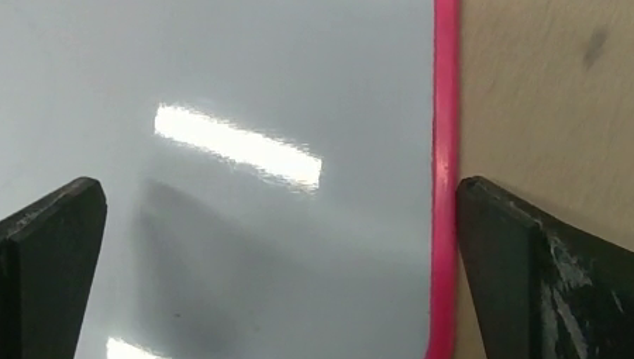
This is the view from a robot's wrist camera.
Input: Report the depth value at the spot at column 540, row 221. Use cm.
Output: 11.5cm, roughly.
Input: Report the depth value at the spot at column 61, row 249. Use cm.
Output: 11.7cm, roughly.
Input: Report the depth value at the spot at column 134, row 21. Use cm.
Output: 16.9cm, roughly.
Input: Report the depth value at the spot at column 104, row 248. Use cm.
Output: 17.0cm, roughly.
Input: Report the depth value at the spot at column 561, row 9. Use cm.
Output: 15.0cm, roughly.
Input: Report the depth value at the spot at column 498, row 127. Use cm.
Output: 15.3cm, roughly.
